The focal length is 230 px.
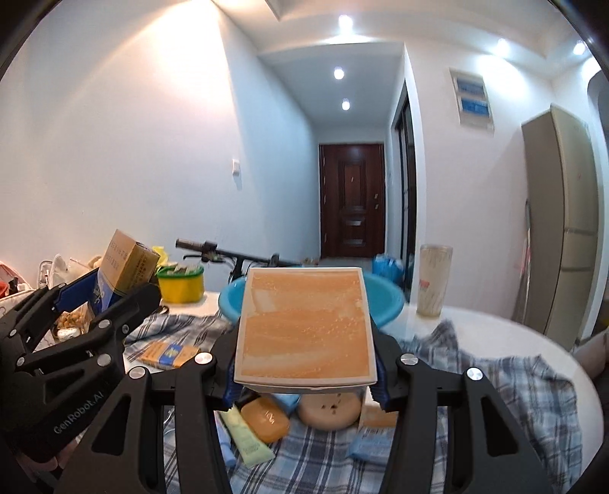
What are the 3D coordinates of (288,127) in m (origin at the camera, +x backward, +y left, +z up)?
(-2.380, 0.173, 1.433)

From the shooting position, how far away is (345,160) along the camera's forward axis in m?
3.992

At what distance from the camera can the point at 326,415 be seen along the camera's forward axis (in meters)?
0.229

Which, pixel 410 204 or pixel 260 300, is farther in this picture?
pixel 410 204

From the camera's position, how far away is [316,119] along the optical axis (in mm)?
3422

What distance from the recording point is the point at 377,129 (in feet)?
12.043

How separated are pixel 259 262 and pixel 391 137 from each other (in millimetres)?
3104

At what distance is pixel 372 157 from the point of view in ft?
12.646

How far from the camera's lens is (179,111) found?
0.865 meters

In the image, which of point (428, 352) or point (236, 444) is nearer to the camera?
point (236, 444)

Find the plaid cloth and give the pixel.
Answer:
[495,380]

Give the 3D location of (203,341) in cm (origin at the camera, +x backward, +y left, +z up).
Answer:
(-39.4, 18.9, -16.6)

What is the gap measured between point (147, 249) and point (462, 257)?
1.783m

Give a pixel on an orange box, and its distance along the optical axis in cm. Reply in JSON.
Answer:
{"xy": [305, 327], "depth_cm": 8.7}

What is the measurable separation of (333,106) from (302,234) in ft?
6.339

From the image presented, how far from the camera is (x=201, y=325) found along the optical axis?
47.1 centimetres

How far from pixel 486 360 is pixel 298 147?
303.9 cm

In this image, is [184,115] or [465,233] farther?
[465,233]

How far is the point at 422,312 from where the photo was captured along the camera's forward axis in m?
0.506
